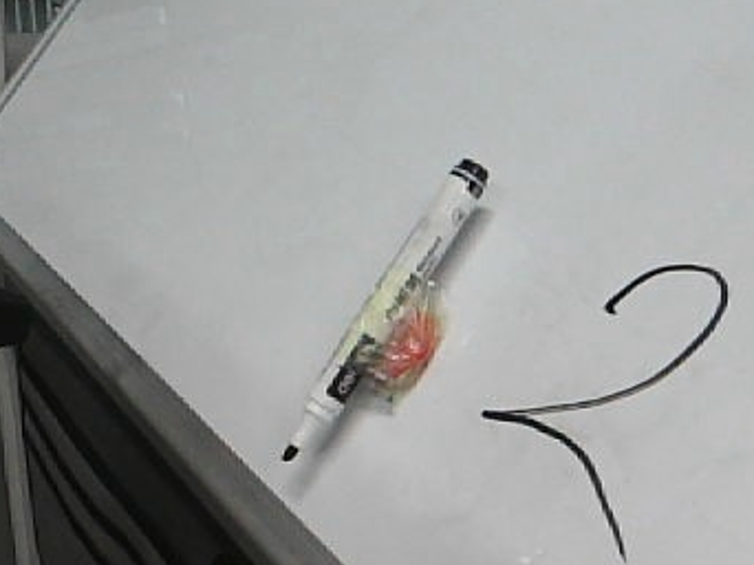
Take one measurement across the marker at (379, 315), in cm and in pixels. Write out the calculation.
Actual span ~ 14.0 cm
Edge pixels: (286, 459), (479, 164)
Span in pixels = sqrt((479 - 286)**2 + (459 - 164)**2) = 353 px
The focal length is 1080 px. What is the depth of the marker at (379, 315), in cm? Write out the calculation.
Depth = focal length * actual span / span in pixels = 1080 * 14.0 / 353 = 42.8 cm
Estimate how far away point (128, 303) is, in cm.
59.6
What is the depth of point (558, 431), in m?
0.365
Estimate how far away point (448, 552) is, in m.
0.373
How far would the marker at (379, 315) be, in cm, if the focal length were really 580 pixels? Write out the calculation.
Depth = focal length * actual span / span in pixels = 580 * 14.0 / 353 = 23.0 cm
